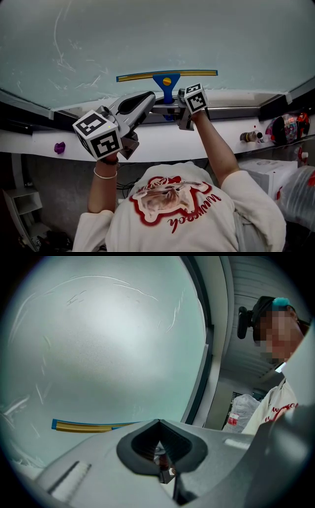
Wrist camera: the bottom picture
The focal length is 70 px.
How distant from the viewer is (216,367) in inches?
63.56

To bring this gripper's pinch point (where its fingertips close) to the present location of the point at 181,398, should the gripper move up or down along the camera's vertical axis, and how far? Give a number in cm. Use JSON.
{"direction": "down", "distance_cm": 8.1}

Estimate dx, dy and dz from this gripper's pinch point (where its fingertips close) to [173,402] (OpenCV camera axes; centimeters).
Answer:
(8.6, 7.5, 33.7)

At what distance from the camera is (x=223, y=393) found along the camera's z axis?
1357 millimetres

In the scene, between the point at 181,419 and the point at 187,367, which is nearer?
the point at 187,367

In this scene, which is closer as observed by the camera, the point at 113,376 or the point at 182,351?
the point at 113,376

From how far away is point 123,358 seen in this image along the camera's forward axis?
147 millimetres

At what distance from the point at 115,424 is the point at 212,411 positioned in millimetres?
1901

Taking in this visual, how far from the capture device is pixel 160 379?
0.276 meters

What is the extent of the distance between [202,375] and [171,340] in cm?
82.4

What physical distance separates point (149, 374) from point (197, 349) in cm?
67.4

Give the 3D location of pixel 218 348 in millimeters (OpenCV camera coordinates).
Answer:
(1465, -815, 1433)

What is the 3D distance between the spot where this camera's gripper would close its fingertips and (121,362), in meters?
0.133

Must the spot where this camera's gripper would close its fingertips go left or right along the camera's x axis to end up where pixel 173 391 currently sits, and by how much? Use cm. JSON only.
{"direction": "right", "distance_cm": 7.0}

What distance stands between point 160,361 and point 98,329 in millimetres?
192

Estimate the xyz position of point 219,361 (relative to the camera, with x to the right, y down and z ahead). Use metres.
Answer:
(1.636, -0.545, 1.609)

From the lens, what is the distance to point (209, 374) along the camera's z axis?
166.7 cm

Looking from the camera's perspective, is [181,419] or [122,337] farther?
[181,419]

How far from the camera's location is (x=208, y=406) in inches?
58.35

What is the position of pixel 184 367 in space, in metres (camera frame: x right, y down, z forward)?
(0.162, -0.088, 0.445)

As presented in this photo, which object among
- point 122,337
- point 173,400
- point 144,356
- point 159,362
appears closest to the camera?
point 122,337

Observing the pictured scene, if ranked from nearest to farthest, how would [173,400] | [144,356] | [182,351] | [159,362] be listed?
[144,356]
[159,362]
[182,351]
[173,400]

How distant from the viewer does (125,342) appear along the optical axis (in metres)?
0.138

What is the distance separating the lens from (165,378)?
0.983 feet

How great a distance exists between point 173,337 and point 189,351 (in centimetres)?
23.2

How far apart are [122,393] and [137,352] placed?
0.105m

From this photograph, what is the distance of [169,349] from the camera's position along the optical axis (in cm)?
27.2
